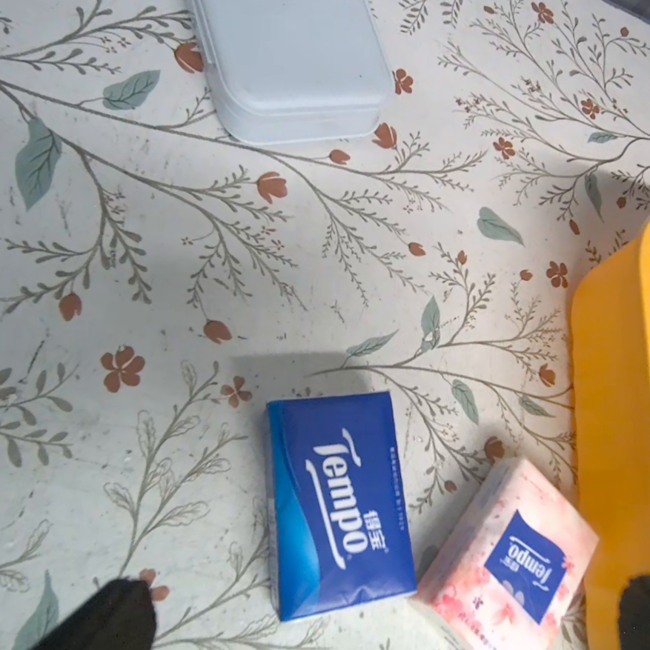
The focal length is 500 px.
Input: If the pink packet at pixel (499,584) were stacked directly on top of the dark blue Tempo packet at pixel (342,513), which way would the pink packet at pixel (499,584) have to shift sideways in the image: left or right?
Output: left
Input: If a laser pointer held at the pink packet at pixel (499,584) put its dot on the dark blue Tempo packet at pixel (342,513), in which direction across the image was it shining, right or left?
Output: left
